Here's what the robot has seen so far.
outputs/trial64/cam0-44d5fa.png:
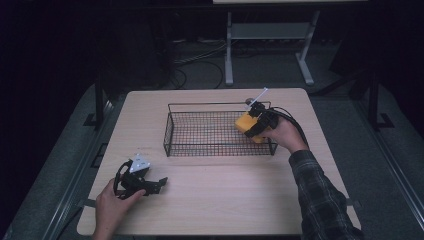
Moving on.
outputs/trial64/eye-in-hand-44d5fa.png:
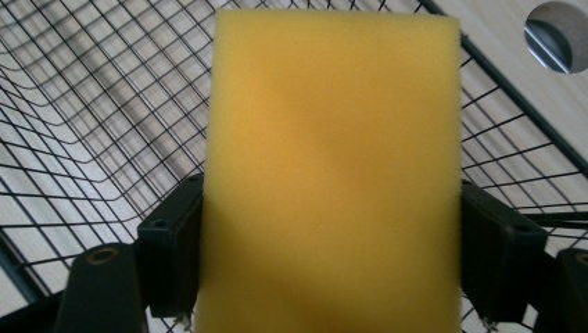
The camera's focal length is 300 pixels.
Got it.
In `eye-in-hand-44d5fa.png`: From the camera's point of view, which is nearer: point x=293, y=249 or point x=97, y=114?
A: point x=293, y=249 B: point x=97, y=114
A
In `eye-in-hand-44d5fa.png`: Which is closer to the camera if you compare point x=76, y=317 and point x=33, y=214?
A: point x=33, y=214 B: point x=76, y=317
B
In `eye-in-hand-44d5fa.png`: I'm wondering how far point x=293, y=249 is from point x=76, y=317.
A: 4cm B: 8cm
A
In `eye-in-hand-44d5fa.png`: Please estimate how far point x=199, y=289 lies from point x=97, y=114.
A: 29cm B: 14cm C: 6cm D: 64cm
B
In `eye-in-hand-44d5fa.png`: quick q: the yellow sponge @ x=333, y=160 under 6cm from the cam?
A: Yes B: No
B
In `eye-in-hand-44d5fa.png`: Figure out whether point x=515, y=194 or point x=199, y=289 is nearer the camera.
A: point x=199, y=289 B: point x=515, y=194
A
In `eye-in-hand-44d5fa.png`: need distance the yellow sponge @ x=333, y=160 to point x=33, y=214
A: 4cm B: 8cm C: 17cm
C
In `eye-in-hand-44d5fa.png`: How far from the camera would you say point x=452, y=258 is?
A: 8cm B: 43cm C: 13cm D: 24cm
A
